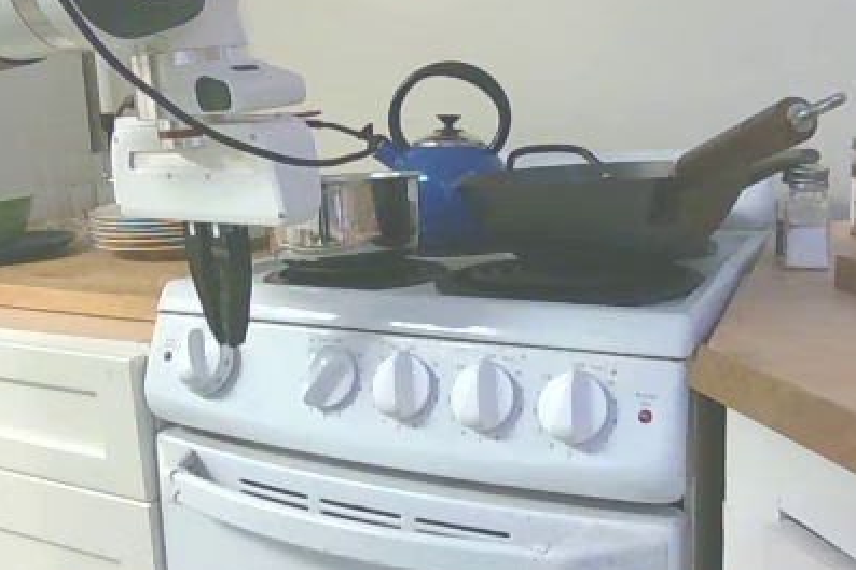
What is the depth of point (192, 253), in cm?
65.4
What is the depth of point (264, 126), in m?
0.568
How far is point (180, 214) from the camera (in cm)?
64.3
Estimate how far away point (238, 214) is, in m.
0.602
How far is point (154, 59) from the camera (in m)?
0.585
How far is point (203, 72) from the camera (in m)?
0.582
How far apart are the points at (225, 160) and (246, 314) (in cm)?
12.8
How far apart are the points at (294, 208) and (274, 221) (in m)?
0.018
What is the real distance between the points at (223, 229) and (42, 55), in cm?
16.9
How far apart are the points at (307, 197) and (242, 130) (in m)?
0.062
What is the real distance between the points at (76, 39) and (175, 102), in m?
0.083
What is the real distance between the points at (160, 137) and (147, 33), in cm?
10.5
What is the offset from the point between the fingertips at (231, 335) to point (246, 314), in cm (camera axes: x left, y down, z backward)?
-1.2, -1.7, 0.3
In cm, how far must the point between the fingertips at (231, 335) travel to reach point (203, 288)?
4.3
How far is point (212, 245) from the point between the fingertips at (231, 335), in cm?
7.7
